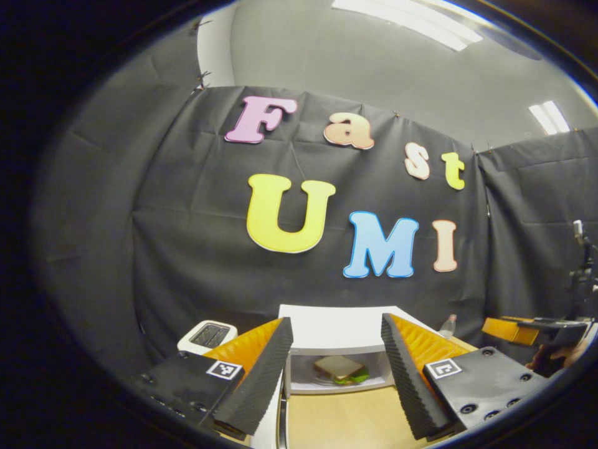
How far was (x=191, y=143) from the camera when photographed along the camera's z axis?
2.556 feet

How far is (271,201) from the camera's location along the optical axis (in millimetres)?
801

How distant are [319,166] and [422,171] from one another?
0.595 m

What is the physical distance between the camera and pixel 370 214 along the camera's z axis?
85.5 cm

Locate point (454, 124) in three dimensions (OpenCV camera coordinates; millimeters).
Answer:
(1617, -1290, 1413)

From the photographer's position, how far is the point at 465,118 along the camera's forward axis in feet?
4.465

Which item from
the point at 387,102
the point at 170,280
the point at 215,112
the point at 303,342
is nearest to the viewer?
the point at 303,342

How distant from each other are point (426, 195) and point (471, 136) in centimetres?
163.2

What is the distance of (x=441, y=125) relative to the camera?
1.450 meters

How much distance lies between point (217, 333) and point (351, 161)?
96.5 cm

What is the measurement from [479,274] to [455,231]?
0.363m

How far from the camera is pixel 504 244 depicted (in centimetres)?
70.4

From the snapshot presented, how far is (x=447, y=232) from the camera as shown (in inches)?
34.55

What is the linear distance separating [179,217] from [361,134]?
967mm

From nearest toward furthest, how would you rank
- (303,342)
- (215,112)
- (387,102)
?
(303,342) → (215,112) → (387,102)

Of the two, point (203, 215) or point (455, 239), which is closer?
point (203, 215)

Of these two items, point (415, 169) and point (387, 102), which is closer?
point (415, 169)

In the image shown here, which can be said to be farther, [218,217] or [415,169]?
[415,169]

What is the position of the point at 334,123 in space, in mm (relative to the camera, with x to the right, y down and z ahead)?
(162, -600, 904)

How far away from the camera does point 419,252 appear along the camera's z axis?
2.779 ft

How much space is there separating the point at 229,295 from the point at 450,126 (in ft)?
8.226

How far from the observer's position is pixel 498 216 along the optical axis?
79.3 centimetres

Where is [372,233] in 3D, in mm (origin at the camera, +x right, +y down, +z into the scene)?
(326, 45, 840)
